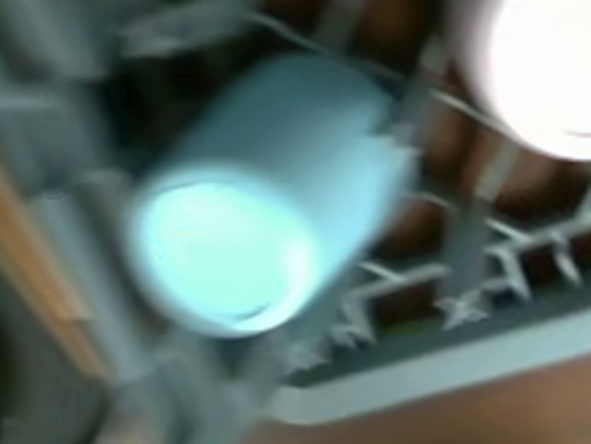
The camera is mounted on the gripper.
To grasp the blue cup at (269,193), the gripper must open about 0.06 meters.
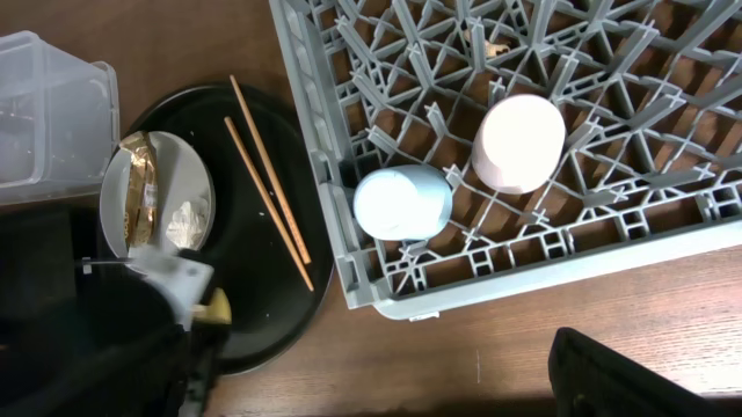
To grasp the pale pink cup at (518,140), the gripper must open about 0.06 meters.
